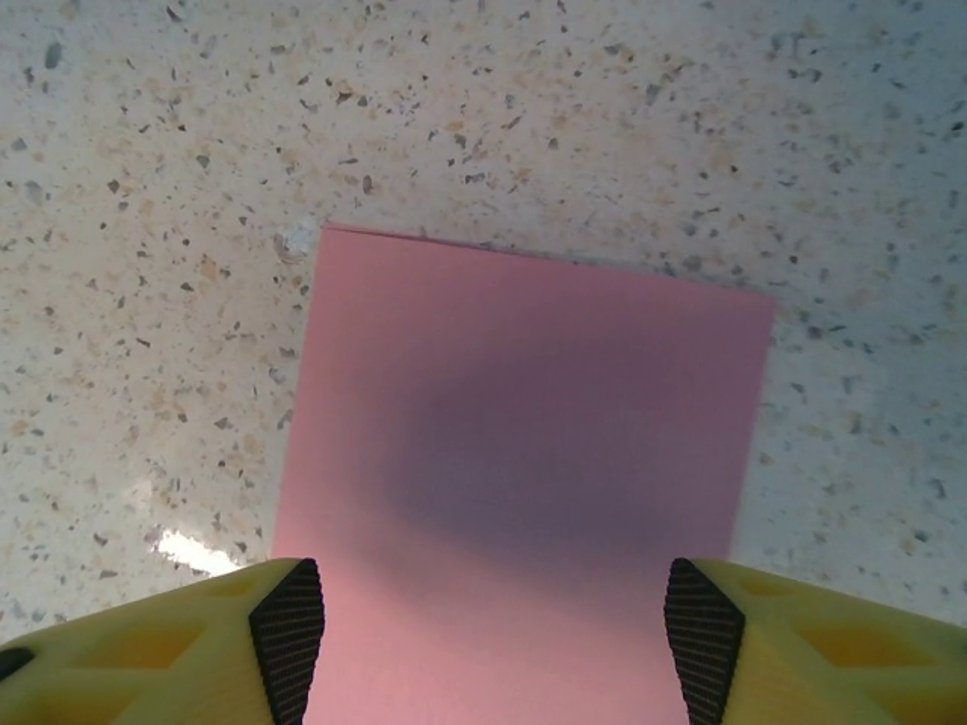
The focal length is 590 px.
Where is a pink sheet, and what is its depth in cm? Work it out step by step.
Position in the image: (522, 431)
Endpoints: (286, 470), (728, 537)
Size in the image = sqrt((728 - 286)^2 + (537 - 470)^2) = 447 px
Physical size ≈ 9.5 cm
Distance from the camera = focal length * physical size / size in the image = 590 * 9.5 / 447 = 12.5 cm
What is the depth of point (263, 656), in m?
0.073
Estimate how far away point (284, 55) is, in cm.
12.2
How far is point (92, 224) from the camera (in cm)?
12.4
